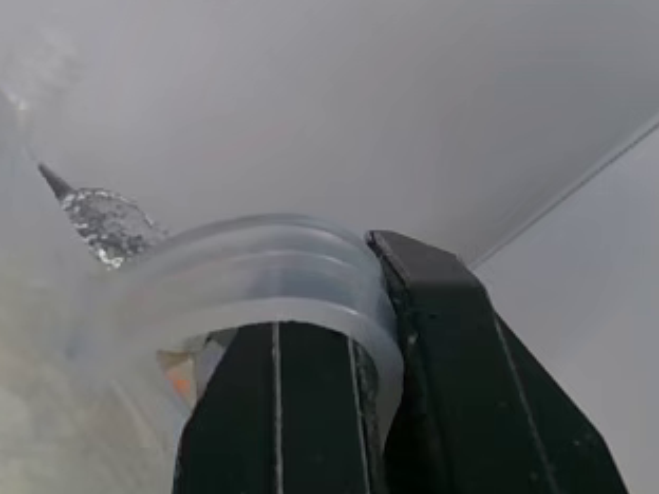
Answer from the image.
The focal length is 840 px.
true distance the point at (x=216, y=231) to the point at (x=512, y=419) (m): 0.032
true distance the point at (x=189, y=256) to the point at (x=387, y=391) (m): 0.023
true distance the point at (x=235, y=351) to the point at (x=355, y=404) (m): 0.011
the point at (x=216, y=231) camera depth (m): 0.082
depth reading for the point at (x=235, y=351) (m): 0.071
